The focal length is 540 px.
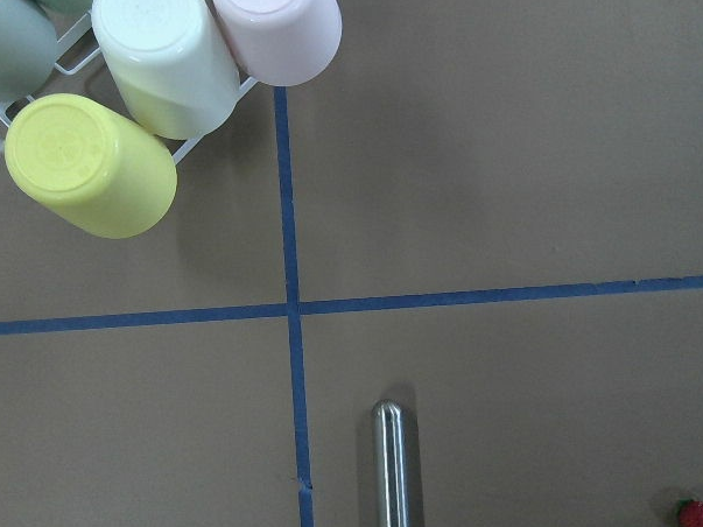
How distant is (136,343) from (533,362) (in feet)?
1.003

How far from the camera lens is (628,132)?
1.399ft

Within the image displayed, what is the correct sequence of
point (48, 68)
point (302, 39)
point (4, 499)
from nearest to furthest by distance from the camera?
point (302, 39) → point (48, 68) → point (4, 499)

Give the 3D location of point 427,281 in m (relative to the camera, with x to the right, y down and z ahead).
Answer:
(0.059, 0.014, 0.421)

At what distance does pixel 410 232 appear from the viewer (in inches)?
16.61

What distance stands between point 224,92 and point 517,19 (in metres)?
0.248

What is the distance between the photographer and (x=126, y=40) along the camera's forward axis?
0.878 feet

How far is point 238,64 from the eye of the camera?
34.5 cm

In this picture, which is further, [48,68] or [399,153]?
[399,153]

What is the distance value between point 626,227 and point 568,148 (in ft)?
0.250

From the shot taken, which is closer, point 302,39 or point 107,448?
point 302,39

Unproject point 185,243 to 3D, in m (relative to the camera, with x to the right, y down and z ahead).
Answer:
(-0.129, -0.016, 0.420)

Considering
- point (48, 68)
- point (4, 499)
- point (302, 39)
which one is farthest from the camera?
point (4, 499)

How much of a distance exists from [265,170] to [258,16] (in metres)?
0.157

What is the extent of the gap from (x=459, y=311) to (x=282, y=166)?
0.178 metres

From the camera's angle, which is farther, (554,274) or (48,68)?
(554,274)

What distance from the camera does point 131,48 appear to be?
269mm

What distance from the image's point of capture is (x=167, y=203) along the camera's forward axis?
1.109 feet

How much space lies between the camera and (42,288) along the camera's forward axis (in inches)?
16.45

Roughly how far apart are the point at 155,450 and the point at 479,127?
354 millimetres

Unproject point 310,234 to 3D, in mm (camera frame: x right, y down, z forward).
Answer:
(-32, -22, 421)

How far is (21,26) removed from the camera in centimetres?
32.1

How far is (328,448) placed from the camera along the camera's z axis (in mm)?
415
